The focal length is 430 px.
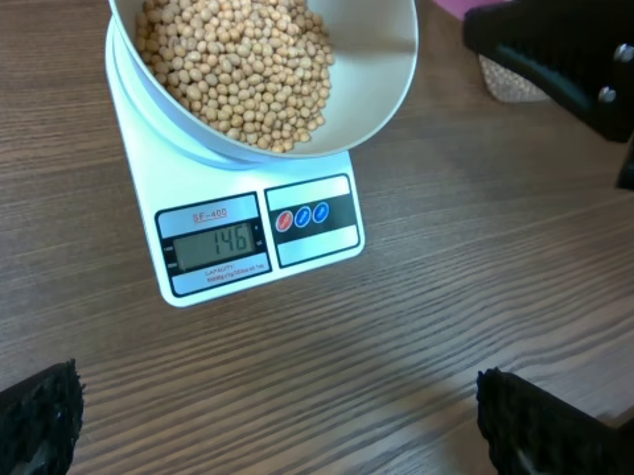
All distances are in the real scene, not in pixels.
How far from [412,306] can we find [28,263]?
27.7cm

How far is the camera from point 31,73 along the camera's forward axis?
25.1 cm

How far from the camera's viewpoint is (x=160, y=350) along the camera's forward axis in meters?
0.27

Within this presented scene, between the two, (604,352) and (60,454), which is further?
(604,352)

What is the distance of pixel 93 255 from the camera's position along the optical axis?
25.7cm

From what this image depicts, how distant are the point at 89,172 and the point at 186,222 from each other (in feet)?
0.23

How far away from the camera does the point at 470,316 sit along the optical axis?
15.06 inches

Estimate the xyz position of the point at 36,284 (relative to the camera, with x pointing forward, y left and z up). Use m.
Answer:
(0.242, 0.166, -0.028)

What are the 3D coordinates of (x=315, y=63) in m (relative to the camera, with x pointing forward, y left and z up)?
(0.284, 0.002, 0.115)

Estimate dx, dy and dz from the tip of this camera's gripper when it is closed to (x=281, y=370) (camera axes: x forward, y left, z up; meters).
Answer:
(0.208, 0.018, -0.060)

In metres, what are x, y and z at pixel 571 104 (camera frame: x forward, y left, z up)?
(0.183, -0.105, 0.055)

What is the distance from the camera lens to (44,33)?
25.6 cm

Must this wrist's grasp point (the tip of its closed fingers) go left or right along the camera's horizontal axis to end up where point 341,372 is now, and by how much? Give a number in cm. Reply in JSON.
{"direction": "right", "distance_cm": 2.5}

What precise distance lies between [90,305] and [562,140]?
46.5 centimetres

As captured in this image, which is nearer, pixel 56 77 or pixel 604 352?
pixel 56 77

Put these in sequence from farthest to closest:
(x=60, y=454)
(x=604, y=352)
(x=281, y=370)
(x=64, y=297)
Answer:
(x=604, y=352) → (x=281, y=370) → (x=64, y=297) → (x=60, y=454)

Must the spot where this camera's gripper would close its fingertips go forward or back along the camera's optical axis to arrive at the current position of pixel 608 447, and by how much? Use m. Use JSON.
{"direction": "back", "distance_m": 0.030}

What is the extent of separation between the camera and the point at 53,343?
0.24 meters

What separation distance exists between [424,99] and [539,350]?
25.8 centimetres

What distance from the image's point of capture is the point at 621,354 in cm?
46.7

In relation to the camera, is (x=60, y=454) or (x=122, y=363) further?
(x=122, y=363)

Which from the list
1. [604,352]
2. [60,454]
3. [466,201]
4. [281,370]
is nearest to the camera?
[60,454]

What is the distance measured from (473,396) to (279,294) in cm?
19.9

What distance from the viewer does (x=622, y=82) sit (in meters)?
0.16

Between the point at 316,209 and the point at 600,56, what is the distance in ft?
0.59

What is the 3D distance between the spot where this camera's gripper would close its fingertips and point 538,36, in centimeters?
16.9

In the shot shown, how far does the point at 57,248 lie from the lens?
249 mm
